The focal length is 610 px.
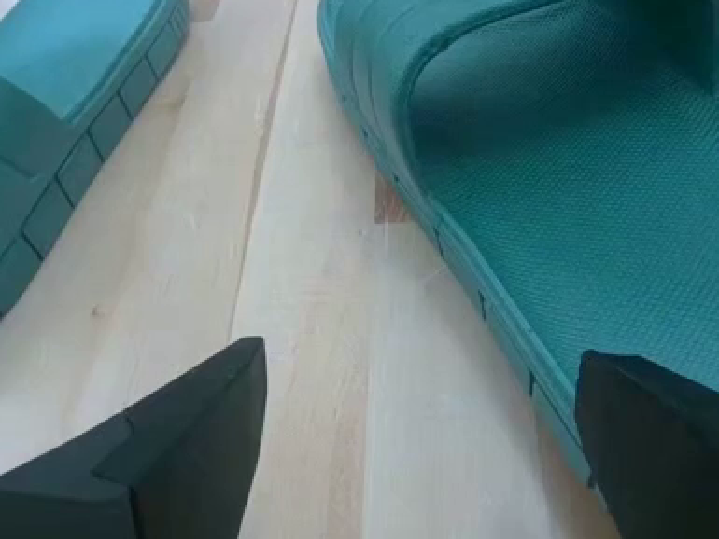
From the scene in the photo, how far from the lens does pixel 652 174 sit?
0.549ft

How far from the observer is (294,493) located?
0.514 feet

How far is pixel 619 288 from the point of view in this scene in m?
0.151

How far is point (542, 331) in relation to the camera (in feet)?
0.487

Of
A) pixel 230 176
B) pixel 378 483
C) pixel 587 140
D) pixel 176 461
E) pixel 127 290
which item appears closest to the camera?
pixel 176 461

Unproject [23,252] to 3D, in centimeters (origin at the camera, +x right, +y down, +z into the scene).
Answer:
(-11.8, -0.6, 21.2)

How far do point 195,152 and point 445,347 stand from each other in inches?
5.32

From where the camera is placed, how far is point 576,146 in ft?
0.585

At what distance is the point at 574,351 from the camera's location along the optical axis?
0.144 metres

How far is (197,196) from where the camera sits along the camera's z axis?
9.00 inches

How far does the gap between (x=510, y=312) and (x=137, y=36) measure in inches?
8.10

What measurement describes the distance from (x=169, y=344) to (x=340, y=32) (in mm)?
118

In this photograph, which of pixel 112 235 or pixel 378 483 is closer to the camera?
pixel 378 483

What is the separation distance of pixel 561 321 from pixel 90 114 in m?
0.193

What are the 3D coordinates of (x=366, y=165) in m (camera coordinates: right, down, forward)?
(0.003, -0.039, 0.224)

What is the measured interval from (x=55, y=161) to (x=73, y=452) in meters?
0.185

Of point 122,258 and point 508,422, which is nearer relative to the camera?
point 508,422

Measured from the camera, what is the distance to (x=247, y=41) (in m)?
0.287

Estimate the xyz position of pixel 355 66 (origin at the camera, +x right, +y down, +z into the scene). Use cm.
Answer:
(-0.1, -6.5, 19.2)

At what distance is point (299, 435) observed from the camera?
16.6 cm

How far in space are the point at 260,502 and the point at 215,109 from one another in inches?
6.66

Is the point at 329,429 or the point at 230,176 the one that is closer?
the point at 329,429

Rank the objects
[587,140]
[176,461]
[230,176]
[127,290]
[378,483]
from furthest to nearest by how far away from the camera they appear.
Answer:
[230,176] > [127,290] > [587,140] > [378,483] > [176,461]
